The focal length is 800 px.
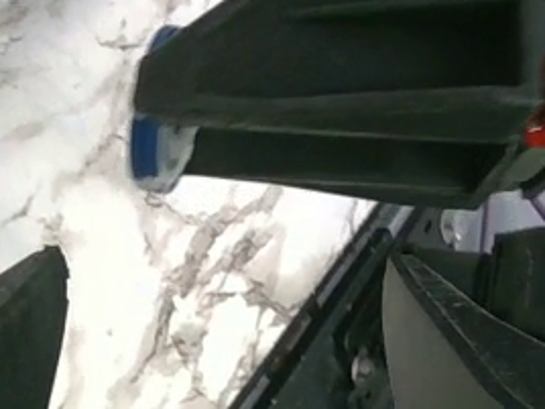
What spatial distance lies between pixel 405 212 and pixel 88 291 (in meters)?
0.327

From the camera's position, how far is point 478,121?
154 millimetres

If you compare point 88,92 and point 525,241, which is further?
point 525,241

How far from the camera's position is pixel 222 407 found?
0.410 meters

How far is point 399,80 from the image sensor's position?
161 millimetres

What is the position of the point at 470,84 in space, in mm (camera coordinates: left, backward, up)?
(-40, -160, 24)

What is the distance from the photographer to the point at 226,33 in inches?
6.49

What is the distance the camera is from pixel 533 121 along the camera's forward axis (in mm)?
164

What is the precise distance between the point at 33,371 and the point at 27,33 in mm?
193

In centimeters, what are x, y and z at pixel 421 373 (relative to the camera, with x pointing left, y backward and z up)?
(-2.2, -11.7, -2.4)

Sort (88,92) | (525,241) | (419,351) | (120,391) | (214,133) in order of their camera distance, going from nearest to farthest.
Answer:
(419,351) < (214,133) < (88,92) < (120,391) < (525,241)

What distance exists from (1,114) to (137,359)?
0.127 metres

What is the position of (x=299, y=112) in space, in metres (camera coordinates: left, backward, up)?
(-0.005, -0.160, 0.018)

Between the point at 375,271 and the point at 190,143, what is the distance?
383mm

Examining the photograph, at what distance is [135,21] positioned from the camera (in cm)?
34.4

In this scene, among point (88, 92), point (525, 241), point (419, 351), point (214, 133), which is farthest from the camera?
point (525, 241)

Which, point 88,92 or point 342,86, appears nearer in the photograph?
point 342,86

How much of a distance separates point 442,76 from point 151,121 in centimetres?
6.1

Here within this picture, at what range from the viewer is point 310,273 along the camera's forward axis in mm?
484

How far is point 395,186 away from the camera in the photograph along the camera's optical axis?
0.681ft

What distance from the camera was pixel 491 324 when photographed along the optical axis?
0.107 meters

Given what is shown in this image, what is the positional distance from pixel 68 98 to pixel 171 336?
0.124 meters

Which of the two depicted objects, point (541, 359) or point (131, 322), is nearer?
point (541, 359)
